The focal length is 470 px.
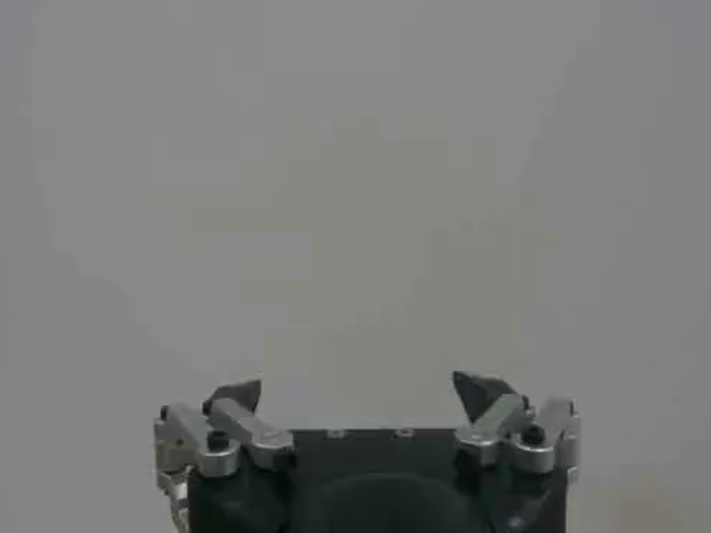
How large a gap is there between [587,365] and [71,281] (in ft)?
1.855

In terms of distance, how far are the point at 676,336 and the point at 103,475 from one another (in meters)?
0.635

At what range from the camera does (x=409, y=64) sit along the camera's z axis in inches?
19.60

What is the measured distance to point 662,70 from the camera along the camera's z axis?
503 millimetres

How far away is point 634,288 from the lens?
0.521 m

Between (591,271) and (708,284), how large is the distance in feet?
0.404

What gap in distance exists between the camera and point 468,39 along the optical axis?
1.635 ft

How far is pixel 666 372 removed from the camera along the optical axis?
0.506m

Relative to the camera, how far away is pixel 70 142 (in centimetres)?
49.2

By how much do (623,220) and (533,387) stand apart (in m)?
0.205

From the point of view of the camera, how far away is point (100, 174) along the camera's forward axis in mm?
493

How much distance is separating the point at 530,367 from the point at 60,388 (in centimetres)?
51.2

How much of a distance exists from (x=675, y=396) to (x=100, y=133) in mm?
667

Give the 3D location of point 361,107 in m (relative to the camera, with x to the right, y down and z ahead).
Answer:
(0.006, -0.166, 0.498)

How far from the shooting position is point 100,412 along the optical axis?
0.495m

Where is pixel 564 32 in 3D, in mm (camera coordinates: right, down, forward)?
(217, -243, 500)

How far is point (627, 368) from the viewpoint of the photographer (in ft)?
1.679

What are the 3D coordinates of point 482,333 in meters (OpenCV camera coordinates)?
(0.136, 0.072, 0.511)
